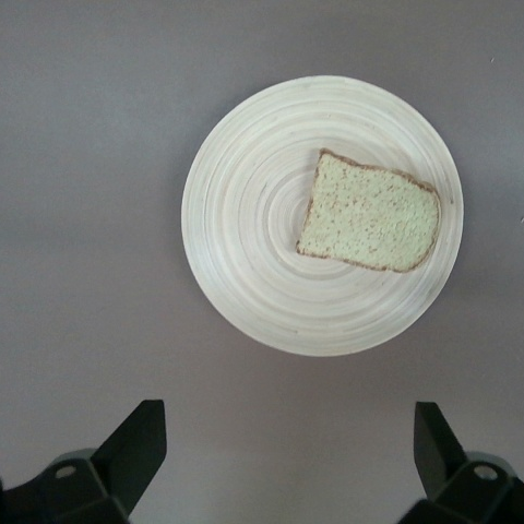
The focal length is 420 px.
Pointing the fingers straight at the plate at (249, 209) calls for a shift of 2.6 inches left and 3.9 inches up.
The remaining forward travel before the fingers are even with the plate at (249, 209) is 12.6 inches.
